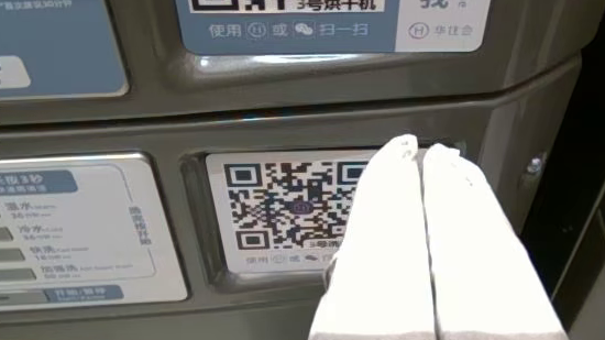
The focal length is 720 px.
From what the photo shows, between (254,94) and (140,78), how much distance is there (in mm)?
38

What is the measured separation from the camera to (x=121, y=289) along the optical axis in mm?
336

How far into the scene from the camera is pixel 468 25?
0.24 meters

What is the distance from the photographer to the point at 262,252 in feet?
1.09

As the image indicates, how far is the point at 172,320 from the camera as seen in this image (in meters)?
0.36

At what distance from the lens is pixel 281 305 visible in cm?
36.0

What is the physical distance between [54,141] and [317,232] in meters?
0.12

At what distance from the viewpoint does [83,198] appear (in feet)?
0.95

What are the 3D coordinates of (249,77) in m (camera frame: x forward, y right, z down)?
(0.249, -0.017, -0.031)

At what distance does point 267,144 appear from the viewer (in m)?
0.28

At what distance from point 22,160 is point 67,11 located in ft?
0.24

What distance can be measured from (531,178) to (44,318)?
24.2 cm

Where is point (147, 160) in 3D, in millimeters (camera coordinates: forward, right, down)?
(275, -57, -4)

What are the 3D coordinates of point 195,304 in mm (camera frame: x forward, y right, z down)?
(350, -51, 65)

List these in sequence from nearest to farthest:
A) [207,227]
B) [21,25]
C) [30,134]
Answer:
[21,25]
[30,134]
[207,227]

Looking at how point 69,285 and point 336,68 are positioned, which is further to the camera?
point 69,285

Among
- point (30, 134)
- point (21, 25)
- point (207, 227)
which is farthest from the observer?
point (207, 227)

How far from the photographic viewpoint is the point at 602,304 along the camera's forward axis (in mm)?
401

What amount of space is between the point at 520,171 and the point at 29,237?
0.698 ft

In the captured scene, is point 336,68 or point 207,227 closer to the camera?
point 336,68

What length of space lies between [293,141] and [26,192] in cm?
10.4

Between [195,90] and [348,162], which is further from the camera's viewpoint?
[348,162]

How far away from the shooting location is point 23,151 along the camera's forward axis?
270 millimetres
